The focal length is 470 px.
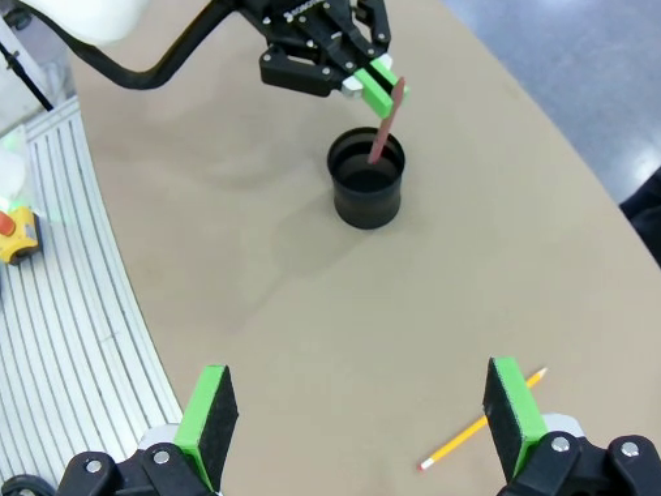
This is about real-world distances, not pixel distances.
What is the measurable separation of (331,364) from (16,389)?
1.894 feet

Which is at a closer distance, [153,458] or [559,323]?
[153,458]

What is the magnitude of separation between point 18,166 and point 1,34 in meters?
1.290

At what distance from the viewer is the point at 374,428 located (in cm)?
49.1

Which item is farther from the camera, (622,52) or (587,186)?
(622,52)

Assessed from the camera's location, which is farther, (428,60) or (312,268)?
(428,60)

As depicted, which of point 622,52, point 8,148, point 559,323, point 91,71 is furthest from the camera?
point 622,52

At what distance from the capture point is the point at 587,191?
55.8cm

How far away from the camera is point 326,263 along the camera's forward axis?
1.840 feet

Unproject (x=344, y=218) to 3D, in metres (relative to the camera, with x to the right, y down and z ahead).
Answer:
(0.017, -0.035, 0.563)

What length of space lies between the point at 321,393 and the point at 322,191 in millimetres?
246

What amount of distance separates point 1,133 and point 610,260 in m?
2.177

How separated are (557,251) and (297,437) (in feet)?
1.240

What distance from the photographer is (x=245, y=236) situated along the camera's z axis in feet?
1.908

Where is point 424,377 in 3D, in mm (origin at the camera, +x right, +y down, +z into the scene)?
(103, 144, 505)

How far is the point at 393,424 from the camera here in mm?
491

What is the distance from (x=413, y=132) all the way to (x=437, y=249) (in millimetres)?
166

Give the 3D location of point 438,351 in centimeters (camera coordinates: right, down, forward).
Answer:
(12.0, 11.6, 51.3)

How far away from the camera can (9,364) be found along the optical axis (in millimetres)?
684

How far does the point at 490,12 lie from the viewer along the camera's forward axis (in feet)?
6.174

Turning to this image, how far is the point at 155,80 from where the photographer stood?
1.416 ft

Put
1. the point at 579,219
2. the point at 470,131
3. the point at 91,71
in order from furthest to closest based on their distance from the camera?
the point at 91,71
the point at 470,131
the point at 579,219

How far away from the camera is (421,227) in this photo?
1.851 ft
